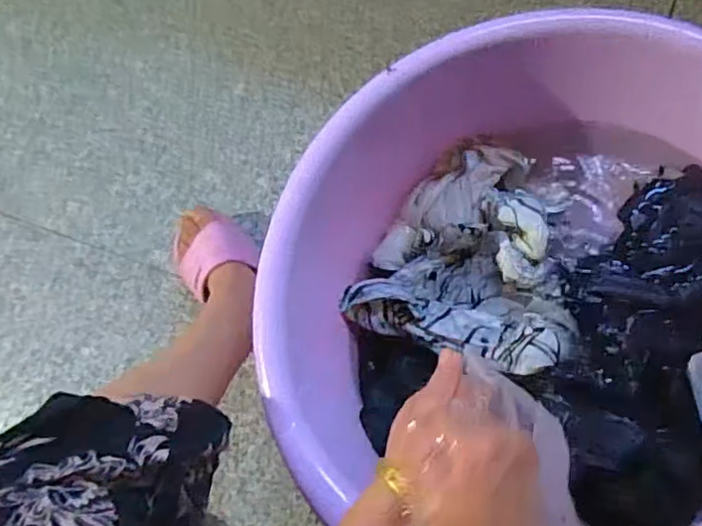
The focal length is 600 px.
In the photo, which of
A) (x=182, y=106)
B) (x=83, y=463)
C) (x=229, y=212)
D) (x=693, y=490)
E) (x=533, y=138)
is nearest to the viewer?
(x=83, y=463)

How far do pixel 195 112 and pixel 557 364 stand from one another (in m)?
0.628

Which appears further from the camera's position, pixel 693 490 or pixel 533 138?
pixel 533 138

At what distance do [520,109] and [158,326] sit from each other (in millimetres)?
526

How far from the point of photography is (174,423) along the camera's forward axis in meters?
0.537

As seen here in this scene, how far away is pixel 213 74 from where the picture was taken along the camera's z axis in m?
0.941

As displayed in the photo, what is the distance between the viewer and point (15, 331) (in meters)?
0.872

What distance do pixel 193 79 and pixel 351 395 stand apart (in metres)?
0.565

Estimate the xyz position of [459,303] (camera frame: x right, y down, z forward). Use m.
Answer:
(0.122, 0.045, 0.660)

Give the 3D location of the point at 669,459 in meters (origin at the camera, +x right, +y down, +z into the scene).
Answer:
(0.308, 0.191, 0.536)

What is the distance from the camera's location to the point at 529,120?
26.32 inches

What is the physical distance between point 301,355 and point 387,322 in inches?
4.58

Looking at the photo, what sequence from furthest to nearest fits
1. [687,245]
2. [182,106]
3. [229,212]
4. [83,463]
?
[182,106]
[229,212]
[687,245]
[83,463]

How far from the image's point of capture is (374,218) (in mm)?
681

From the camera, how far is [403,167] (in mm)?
665

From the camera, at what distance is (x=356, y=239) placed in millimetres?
664

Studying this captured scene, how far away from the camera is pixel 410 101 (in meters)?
0.612

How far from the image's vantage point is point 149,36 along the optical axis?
0.992m

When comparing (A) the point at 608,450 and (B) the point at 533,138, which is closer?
(A) the point at 608,450

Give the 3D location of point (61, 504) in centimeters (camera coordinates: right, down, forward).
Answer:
(-17.7, 15.2, 42.0)

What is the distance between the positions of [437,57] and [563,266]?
259 millimetres

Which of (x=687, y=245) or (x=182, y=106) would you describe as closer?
(x=687, y=245)

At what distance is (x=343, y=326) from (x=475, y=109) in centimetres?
27.7
